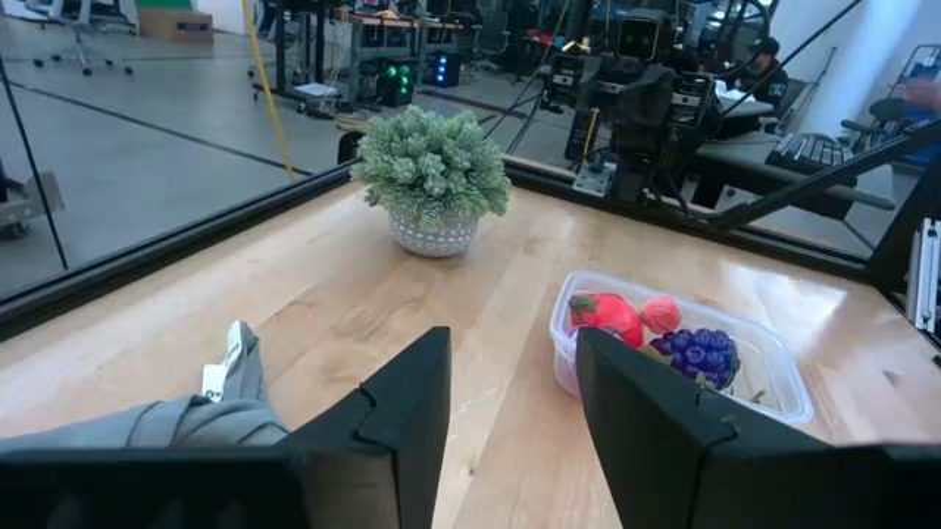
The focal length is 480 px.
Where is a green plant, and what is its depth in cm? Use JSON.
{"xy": [433, 175], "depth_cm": 41.9}
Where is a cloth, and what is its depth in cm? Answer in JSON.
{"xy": [187, 420], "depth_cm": 23.8}
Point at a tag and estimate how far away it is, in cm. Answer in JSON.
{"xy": [213, 372], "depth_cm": 29.9}
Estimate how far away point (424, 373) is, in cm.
7.9
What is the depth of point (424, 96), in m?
4.049
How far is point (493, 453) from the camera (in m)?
0.290
